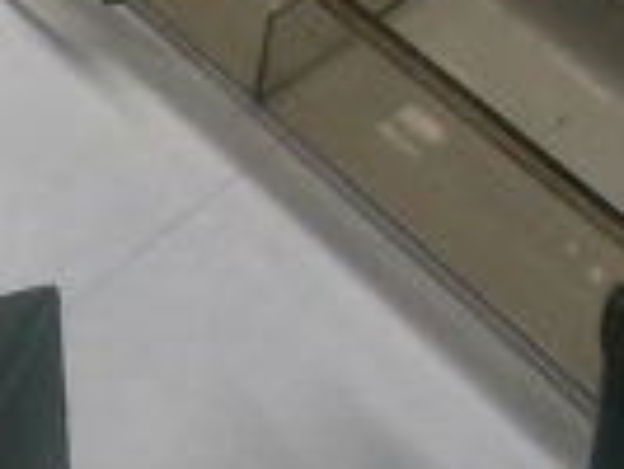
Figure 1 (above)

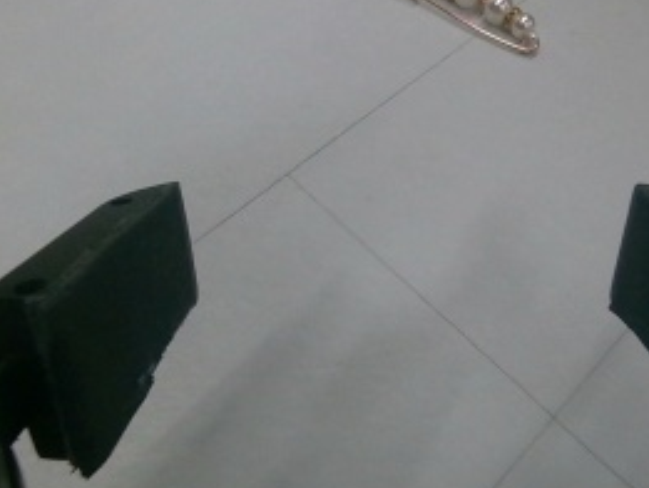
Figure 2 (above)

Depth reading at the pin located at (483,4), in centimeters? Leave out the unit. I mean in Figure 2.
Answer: 18
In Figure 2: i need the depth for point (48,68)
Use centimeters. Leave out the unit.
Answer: 18
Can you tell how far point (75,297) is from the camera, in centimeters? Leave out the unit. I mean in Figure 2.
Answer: 7
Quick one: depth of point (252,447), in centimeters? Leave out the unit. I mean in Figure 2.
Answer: 12
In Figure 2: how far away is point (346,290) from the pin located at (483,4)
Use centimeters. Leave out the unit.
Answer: 11
